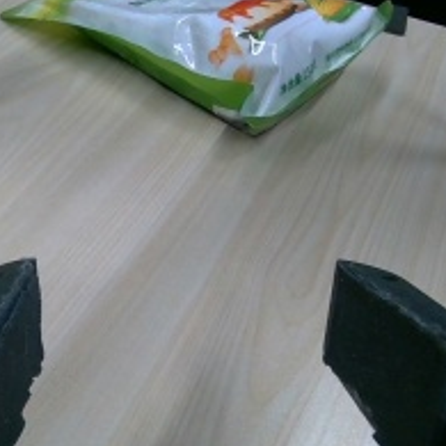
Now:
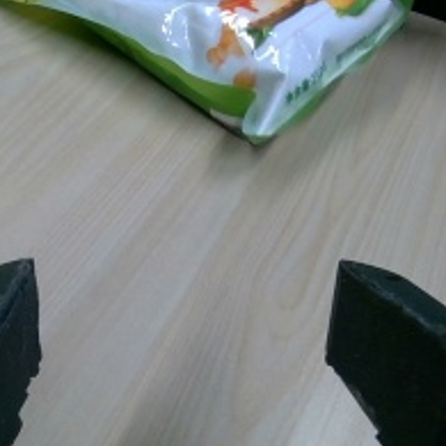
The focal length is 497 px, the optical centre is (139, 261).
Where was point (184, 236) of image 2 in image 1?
[200, 234]
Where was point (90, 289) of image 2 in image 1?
[115, 283]
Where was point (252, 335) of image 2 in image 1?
[266, 321]
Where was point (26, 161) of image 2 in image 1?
[53, 171]
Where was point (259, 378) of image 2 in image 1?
[273, 359]
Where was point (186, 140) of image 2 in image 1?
[200, 147]
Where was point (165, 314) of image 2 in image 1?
[185, 304]
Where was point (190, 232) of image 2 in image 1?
[206, 230]
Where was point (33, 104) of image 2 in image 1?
[57, 119]
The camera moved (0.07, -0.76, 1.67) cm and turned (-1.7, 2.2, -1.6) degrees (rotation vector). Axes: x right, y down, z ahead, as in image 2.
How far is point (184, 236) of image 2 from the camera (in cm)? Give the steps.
Same point in image 1: (200, 234)
Lens distortion: small
Without the rotation = (200, 234) rotated by (1.7, -2.2, 1.6) degrees = (182, 221)
Disparity in y = 221 - 236 = -15 px
Pixels from centre = 221 - 261 = -40 px
Depth = (focal length * move down - pixels from centre * move ahead) / disparity = (497 * (-0.76) - (-40) * 1.67) / (-15) = (-377.72 - (-66.8)) / (-15) = -310.92 / (-15) = 20.7 cm
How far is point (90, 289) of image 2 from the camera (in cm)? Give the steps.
Same point in image 1: (115, 283)
Lens distortion: small
Without the rotation = (115, 283) rotated by (1.7, -2.2, 1.6) degrees = (95, 267)
Disparity in y = 267 - 289 = -22 px
Pixels from centre = 267 - 261 = 6 px
Depth = (focal length * move down - pixels from centre * move ahead) / disparity = (497 * (-0.76) - 6 * 1.67) / (-22) = (-377.72 - 10.02) / (-22) = -387.74 / (-22) = 17.6 cm
